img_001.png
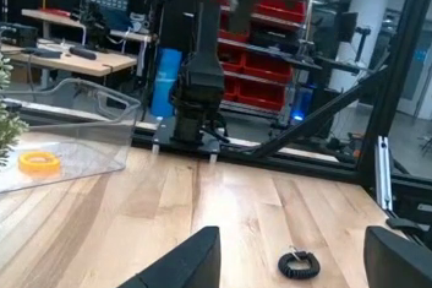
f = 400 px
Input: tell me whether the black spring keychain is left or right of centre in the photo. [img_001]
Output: right
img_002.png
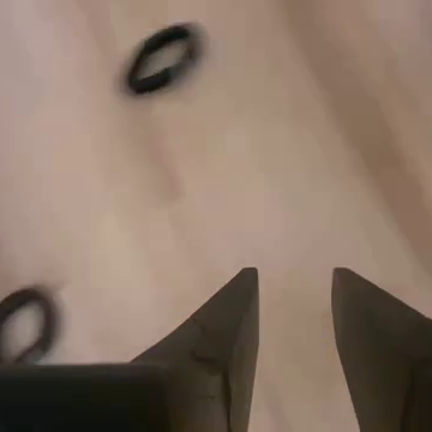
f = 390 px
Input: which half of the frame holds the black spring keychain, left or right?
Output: left
